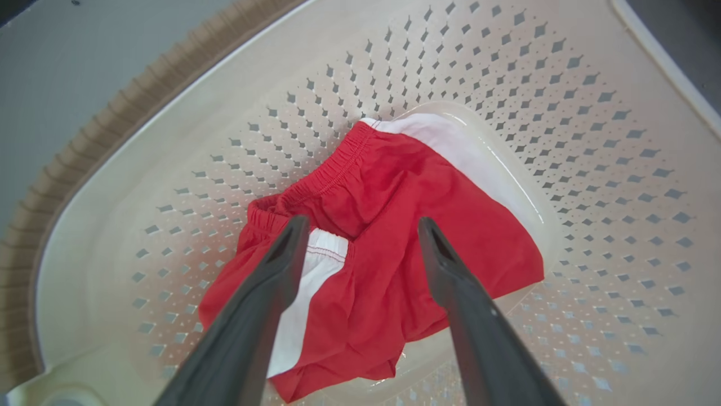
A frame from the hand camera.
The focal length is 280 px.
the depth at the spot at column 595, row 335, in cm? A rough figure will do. 15 centimetres
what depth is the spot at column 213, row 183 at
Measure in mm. 160 millimetres
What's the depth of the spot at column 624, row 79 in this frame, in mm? 134 millimetres
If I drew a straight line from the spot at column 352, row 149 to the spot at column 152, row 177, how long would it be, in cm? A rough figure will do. 12 centimetres
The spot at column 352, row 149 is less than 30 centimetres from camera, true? yes
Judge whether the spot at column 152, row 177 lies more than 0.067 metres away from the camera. yes
